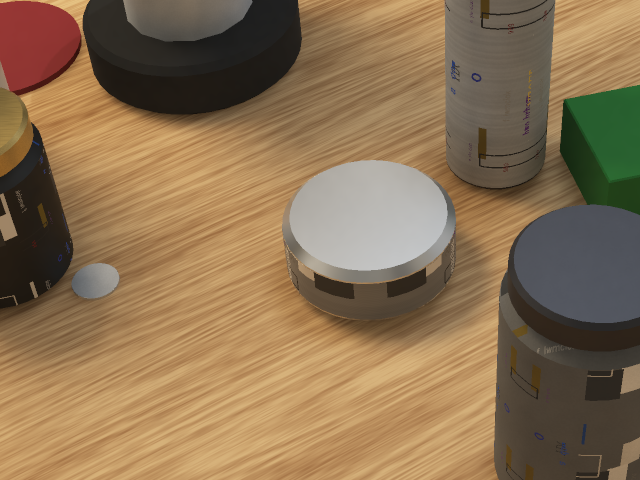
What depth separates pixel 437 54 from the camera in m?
0.78

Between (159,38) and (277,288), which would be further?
(159,38)

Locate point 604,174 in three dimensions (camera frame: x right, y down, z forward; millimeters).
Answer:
(139, -32, 639)

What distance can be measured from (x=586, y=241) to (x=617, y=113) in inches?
8.13

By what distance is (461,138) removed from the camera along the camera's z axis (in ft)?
2.20

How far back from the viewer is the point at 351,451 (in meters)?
0.58

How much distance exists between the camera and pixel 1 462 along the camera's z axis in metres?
0.59

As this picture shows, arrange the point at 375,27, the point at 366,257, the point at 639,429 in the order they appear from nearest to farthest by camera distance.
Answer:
1. the point at 639,429
2. the point at 366,257
3. the point at 375,27

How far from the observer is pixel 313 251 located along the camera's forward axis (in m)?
0.62

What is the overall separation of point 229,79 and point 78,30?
0.431 ft

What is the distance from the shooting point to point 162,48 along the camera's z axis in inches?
29.21

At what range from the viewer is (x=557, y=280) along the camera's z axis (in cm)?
46.8

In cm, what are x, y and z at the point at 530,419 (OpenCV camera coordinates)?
(8.1, 6.9, 50.0)

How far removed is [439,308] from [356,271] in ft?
0.17

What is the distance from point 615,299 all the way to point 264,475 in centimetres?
19.1

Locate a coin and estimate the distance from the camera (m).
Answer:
(95, 281), 0.662 m

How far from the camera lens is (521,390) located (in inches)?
19.45

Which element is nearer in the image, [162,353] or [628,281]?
[628,281]
